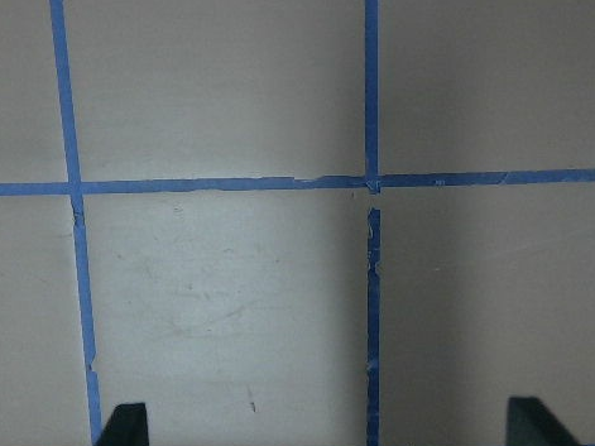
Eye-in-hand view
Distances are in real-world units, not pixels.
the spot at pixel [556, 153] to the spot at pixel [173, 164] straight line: 304 mm.
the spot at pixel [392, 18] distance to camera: 444 mm.
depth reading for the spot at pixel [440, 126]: 462 mm.
